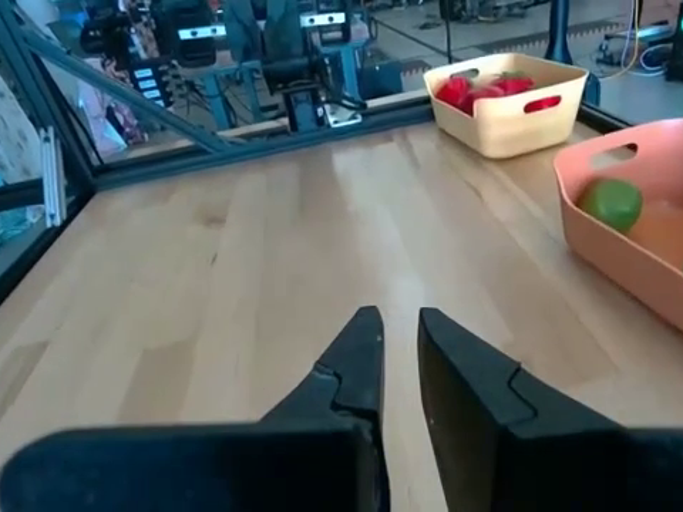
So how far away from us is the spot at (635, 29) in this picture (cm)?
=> 376.9 cm.
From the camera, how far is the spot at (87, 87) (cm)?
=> 72.8 cm.
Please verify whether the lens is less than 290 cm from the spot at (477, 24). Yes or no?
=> No.
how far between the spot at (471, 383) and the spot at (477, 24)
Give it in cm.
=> 506.4 cm.
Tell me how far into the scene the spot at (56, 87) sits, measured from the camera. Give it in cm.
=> 66.0 cm.
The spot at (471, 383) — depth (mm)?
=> 69 mm.
